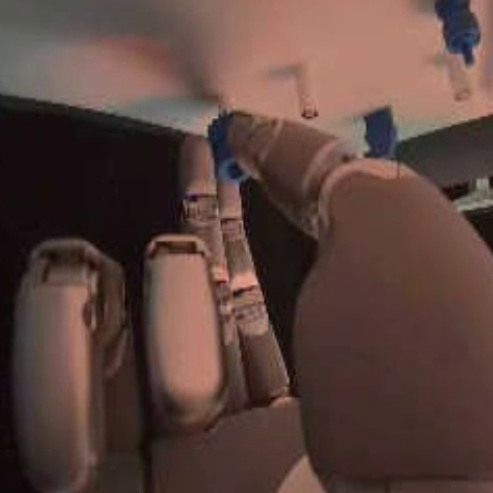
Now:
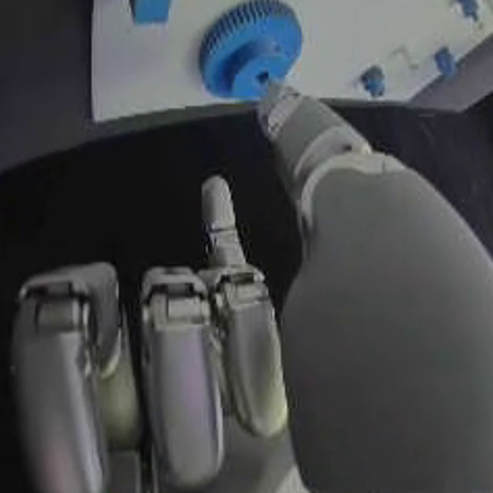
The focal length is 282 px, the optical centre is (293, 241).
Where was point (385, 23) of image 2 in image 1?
out of view
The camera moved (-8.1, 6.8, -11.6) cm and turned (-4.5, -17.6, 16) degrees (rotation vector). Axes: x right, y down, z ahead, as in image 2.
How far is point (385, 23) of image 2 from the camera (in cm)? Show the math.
In image 1: out of view, so can't triangulate
Depth by eye ≈ 17.6 cm
